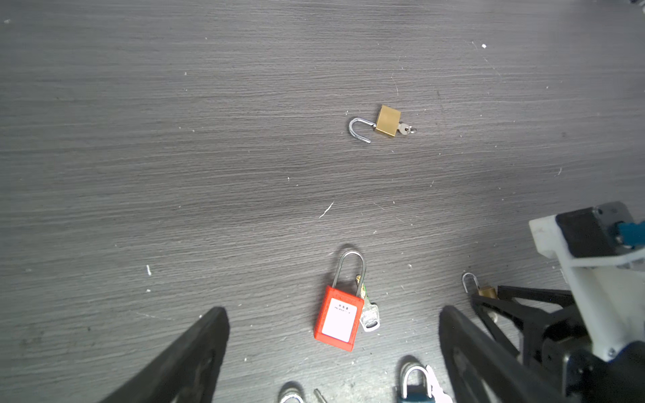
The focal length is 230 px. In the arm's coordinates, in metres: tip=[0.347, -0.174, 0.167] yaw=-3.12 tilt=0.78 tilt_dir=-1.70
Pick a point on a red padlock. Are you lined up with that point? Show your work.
Red padlock: at (338, 319)
Going straight down, the gripper lands at: (308, 289)
Error right in the image ≈ 0.028 m
Error up in the image ≈ -0.025 m
Image right, in the arm's axes = (cos(yaw), sin(yaw)) = (cos(-3.12), sin(-3.12)) = (-1.000, -0.022)
Image up, in the arm's axes = (-sin(yaw), cos(yaw)) = (0.022, -1.000)
Move = error right × image right + error up × image up = 0.028 × (-1.000, -0.022) + (-0.025) × (0.022, -1.000) = (-0.029, 0.024) m
New position = tip + move = (0.347, -0.174) + (-0.029, 0.024) = (0.318, -0.150) m
Length of the move = √((-0.029)² + 0.024²) = 0.038 m
Lined up (within 0.02 m)? 0.038 ≥ 0.02, so no
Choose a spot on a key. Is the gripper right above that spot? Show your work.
Key: at (405, 130)
Going straight down, the gripper lands at: (308, 289)
Error right in the image ≈ 0.125 m
Error up in the image ≈ 0.183 m
Image right, in the arm's axes = (cos(yaw), sin(yaw)) = (cos(-3.12), sin(-3.12)) = (-1.000, -0.022)
Image up, in the arm's axes = (-sin(yaw), cos(yaw)) = (0.022, -1.000)
Move = error right × image right + error up × image up = 0.125 × (-1.000, -0.022) + 0.183 × (0.022, -1.000) = (-0.121, -0.186) m
New position = tip + move = (0.347, -0.174) + (-0.121, -0.186) = (0.226, -0.360) m
Length of the move = √((-0.121)² + (-0.186)²) = 0.222 m
Lined up (within 0.02 m)? 0.222 ≥ 0.02, so no
